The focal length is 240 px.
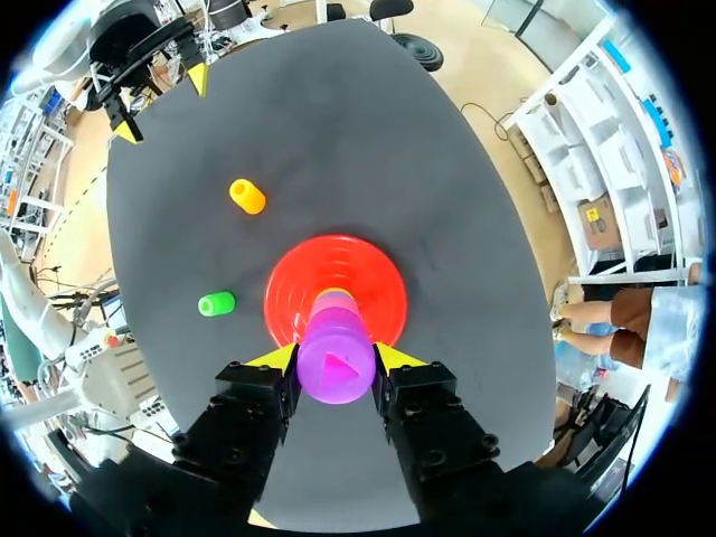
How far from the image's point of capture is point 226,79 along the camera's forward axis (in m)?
0.308

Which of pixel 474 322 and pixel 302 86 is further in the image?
pixel 302 86

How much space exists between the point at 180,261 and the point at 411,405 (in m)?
0.346

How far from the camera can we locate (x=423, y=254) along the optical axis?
288 millimetres

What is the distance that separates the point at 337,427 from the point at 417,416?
10.89 inches

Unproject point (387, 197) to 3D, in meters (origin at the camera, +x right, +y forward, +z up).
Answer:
(0.055, 0.293, 0.082)

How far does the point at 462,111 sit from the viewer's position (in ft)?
3.555

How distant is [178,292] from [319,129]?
1.031 ft

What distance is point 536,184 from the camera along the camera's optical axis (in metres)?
1.048

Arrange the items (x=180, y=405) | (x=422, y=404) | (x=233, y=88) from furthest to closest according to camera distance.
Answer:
(x=233, y=88), (x=180, y=405), (x=422, y=404)

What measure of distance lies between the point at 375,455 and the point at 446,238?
0.335 meters

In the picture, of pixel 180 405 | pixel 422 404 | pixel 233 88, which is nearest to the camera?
pixel 422 404

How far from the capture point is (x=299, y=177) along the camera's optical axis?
0.969 ft

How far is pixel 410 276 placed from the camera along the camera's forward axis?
286 millimetres

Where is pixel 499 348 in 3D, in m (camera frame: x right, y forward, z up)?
(0.228, 0.278, -0.128)

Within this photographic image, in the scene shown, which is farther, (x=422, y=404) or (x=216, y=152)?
(x=216, y=152)

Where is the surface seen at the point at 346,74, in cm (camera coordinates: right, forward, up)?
(0.3, 30.6, 31.4)

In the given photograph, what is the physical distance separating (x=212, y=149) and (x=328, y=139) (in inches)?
7.30

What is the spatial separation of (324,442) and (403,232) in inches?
12.44

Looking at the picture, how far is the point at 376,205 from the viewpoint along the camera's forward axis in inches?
11.52

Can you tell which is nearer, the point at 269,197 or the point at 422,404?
the point at 422,404

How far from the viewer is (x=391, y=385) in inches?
3.12

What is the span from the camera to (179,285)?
285 mm
